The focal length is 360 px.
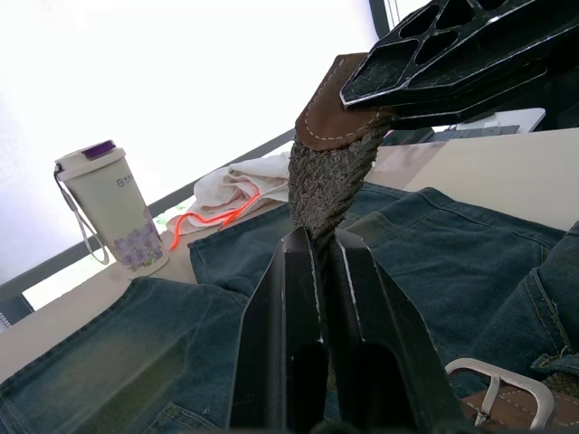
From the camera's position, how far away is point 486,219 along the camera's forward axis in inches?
13.70

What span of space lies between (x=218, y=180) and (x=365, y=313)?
0.616m

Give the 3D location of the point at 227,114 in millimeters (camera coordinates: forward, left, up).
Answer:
(968, 161, 275)

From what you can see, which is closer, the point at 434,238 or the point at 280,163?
the point at 434,238

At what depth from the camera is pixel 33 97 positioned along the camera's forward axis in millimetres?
692

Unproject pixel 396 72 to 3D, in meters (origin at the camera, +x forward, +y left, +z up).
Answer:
(0.096, -0.030, 0.039)

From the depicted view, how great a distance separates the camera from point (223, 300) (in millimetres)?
346

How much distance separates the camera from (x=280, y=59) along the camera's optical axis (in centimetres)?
108.3

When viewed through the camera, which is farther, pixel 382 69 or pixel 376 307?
pixel 382 69

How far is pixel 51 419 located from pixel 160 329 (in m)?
0.111

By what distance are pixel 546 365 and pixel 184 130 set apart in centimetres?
86.0

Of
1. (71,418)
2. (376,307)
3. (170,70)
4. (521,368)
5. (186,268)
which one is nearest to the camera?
(376,307)

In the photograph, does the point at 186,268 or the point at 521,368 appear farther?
the point at 186,268

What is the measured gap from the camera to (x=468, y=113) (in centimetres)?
9.6

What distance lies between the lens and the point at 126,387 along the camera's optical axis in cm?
29.8

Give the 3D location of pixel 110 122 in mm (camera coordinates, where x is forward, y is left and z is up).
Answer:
(782, 390, 205)

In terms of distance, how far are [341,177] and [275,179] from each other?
519mm

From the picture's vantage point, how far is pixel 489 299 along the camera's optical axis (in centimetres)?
25.4

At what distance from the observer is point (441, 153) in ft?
1.851

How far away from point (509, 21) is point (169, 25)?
92.8 centimetres

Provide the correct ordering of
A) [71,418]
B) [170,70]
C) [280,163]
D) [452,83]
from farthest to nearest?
1. [170,70]
2. [280,163]
3. [71,418]
4. [452,83]

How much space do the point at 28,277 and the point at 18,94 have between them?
352 millimetres

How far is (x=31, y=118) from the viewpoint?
689 millimetres
